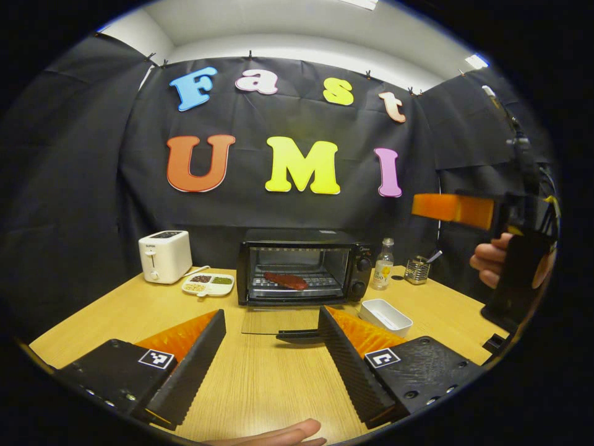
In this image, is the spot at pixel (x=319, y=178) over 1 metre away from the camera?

no

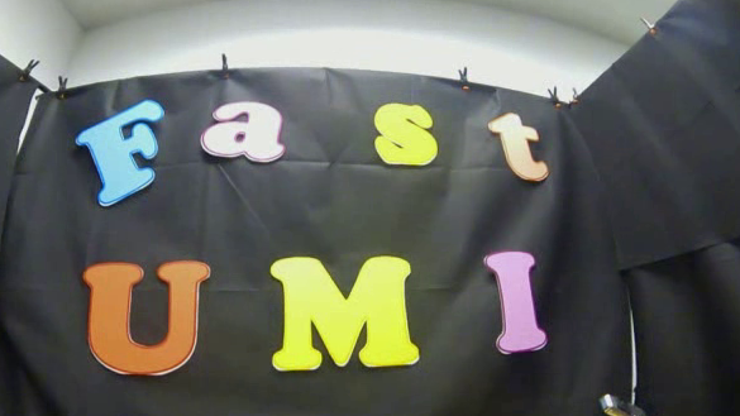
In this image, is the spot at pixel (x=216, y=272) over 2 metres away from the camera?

no

